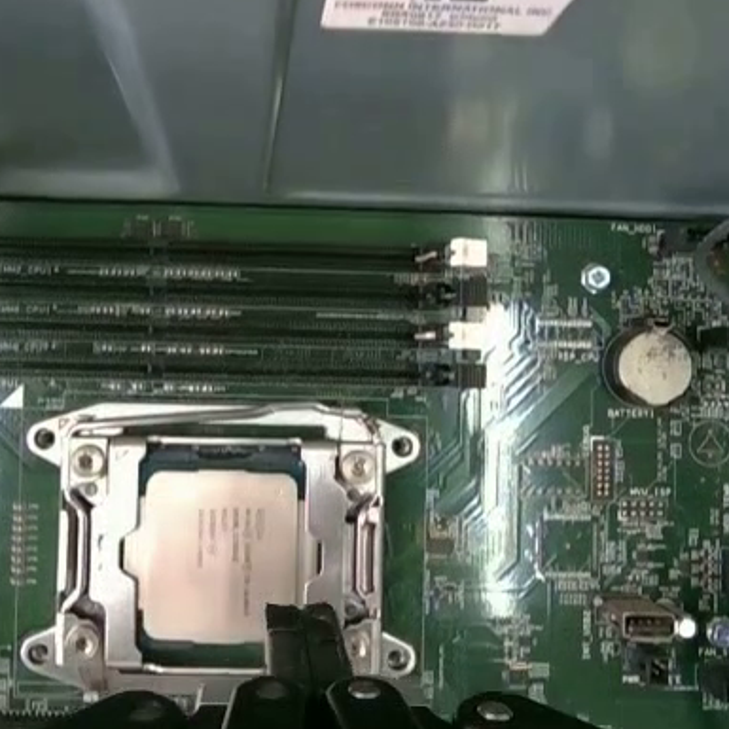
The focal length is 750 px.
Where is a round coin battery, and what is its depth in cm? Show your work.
Pixel: (652, 364)
Opposite edges: (608, 343), (690, 384)
Span in the image = √((690 − 608)² + (384 − 343)²) = 92 px
True span ≈ 2.4 cm
Distance from the camera = focal length × true span / span in the image = 750 × 2.4 / 92 = 19.6 cm
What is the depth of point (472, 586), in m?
0.20
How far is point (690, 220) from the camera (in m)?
0.20
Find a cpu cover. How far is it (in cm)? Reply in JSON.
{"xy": [356, 521], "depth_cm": 19.2}
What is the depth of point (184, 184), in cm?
18.8
